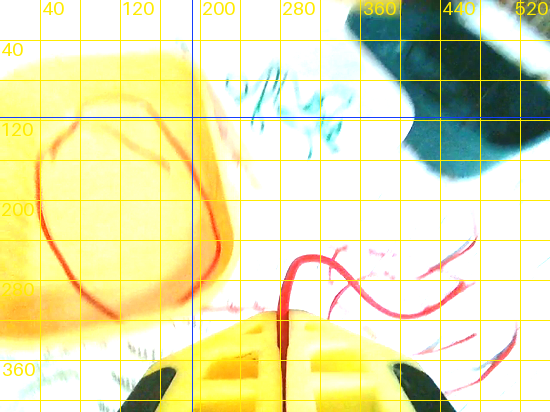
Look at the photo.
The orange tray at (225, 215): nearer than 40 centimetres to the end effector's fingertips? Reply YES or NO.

YES

